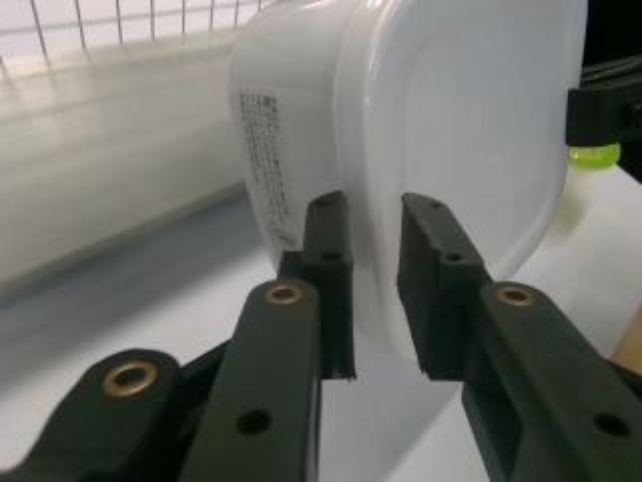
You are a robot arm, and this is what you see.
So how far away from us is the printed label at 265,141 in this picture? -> about 16.3 centimeters
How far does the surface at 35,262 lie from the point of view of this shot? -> about 21.2 centimeters
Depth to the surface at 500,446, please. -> about 6.6 centimeters
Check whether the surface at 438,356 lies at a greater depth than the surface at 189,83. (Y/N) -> N
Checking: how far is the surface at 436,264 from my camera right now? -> about 8.2 centimeters
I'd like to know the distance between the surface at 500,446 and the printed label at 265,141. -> about 12.8 centimeters
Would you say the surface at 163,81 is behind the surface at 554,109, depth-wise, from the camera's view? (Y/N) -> Y
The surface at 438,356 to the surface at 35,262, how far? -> about 20.2 centimeters
